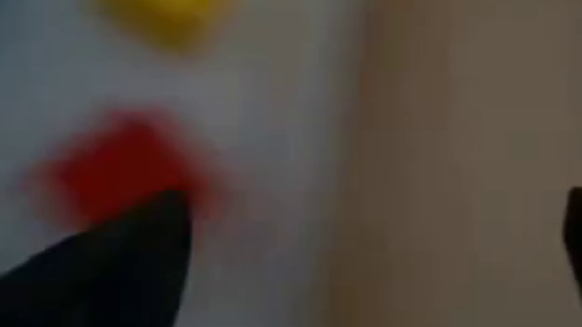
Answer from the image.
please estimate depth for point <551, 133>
About 0.188 m.
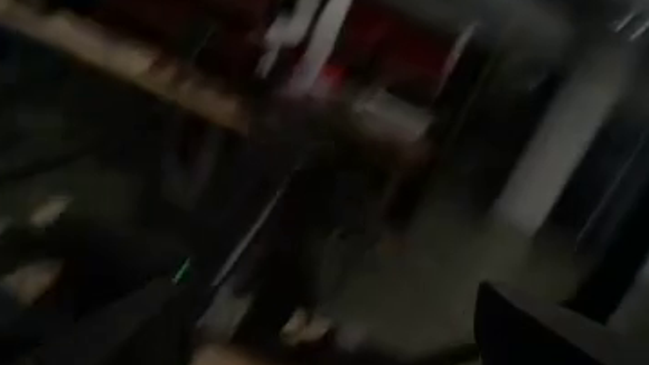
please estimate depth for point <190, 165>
About 3.158 m.
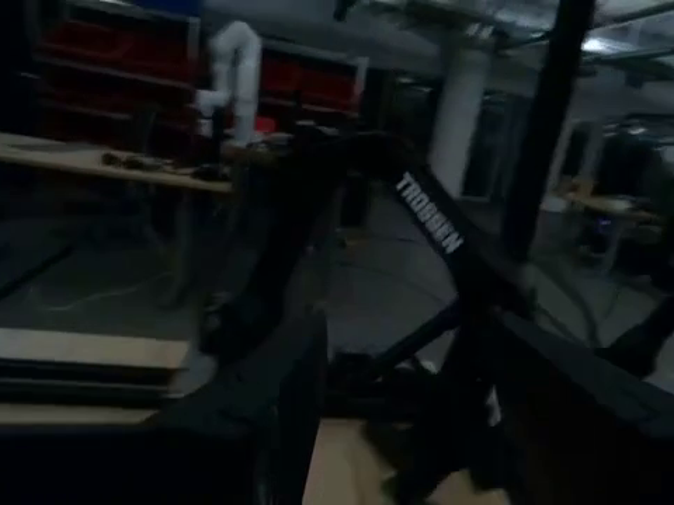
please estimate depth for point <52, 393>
About 0.622 m.
